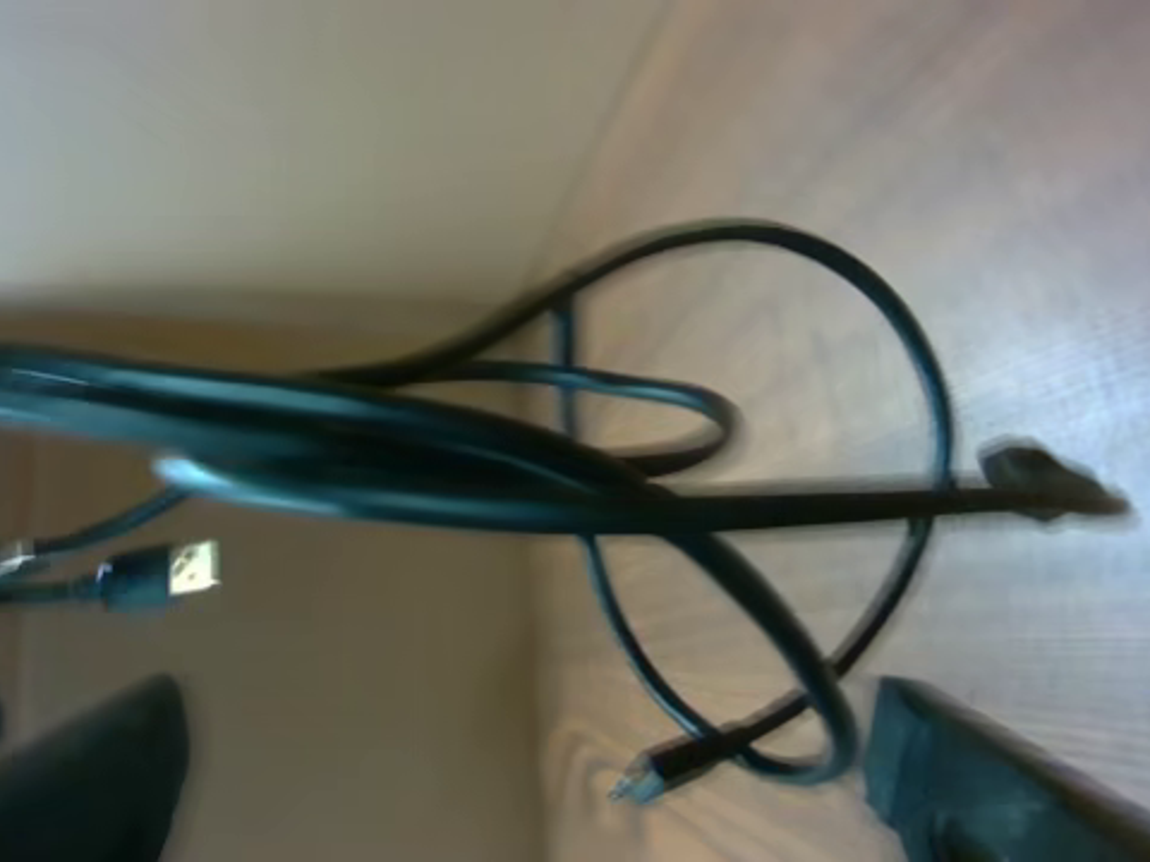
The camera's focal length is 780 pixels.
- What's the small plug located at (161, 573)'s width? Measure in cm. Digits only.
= 1.6
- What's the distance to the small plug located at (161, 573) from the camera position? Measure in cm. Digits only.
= 20.2
